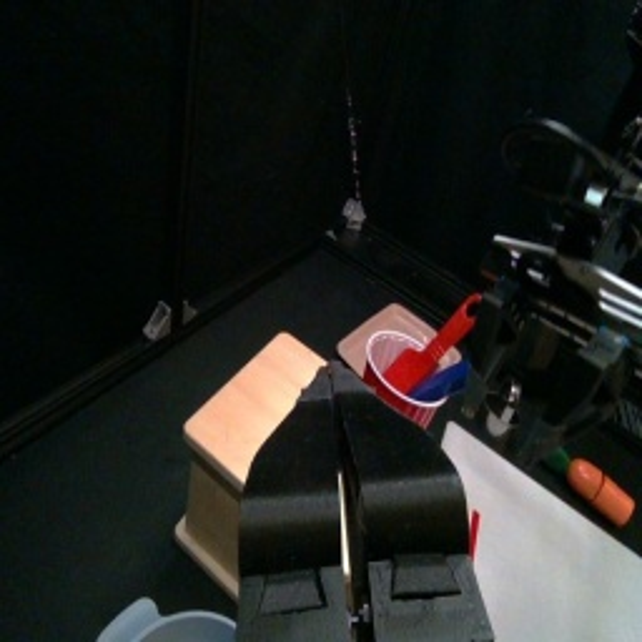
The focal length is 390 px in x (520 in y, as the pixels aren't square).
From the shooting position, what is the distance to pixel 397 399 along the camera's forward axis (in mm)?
387

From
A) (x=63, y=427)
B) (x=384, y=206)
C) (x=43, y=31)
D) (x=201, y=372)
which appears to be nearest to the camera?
(x=43, y=31)

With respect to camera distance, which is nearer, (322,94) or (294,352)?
(294,352)

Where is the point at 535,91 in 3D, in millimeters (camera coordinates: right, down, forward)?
(397, -330, 710)

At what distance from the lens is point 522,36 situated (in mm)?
694

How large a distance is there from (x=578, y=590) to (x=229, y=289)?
516mm

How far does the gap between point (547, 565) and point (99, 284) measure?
533mm

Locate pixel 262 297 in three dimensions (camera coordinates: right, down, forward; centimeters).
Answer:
(-9.5, -3.8, 62.3)

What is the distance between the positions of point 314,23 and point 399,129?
0.334 meters

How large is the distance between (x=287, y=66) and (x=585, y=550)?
59.8 centimetres

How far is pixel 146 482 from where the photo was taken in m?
0.369

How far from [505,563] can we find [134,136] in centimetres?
50.1

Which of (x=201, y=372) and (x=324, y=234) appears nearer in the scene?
(x=201, y=372)

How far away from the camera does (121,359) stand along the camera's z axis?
0.438 meters

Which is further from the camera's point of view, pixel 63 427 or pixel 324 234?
pixel 324 234

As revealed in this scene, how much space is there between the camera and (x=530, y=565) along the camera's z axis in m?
0.417

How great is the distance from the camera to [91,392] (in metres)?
0.407

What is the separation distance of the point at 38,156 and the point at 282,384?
0.793ft

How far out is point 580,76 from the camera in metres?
0.676

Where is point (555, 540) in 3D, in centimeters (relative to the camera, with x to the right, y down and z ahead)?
(27.6, 18.7, 45.0)

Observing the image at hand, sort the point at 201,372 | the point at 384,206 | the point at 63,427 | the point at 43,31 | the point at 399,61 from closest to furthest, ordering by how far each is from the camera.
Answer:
the point at 43,31, the point at 63,427, the point at 201,372, the point at 399,61, the point at 384,206

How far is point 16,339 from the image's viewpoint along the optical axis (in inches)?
13.39

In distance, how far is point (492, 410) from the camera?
1.767 feet
